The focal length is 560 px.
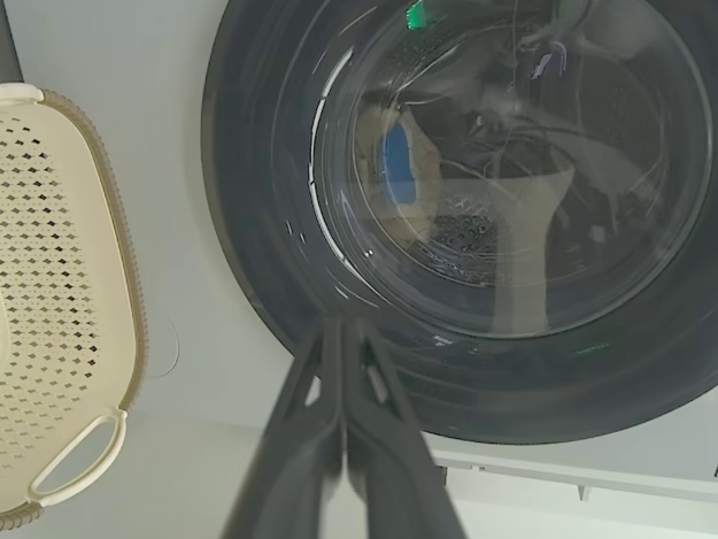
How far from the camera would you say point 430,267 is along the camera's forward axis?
0.497 metres

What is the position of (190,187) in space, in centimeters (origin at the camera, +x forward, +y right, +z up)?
(48.9, -14.9, 7.2)

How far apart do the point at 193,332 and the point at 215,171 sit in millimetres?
212

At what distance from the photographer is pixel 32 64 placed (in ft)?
1.488

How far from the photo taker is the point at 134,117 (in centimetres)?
46.4

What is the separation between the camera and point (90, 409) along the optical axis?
440mm

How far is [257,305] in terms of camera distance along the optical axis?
0.494m

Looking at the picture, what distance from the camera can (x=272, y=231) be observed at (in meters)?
0.456

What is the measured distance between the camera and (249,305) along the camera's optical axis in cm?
53.6

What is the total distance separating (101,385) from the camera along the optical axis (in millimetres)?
458

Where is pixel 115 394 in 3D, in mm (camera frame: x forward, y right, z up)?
(454, -202, -105)

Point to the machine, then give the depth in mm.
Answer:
(113, 1), 419 mm
